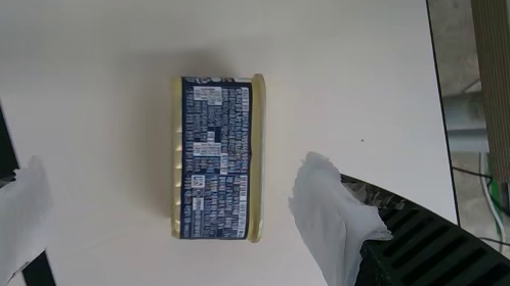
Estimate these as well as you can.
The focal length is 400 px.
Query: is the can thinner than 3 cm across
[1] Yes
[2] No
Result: 2
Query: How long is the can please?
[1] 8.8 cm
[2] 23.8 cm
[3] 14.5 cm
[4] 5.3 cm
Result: 1
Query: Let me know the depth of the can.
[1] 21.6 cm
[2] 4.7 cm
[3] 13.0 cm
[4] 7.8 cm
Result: 1
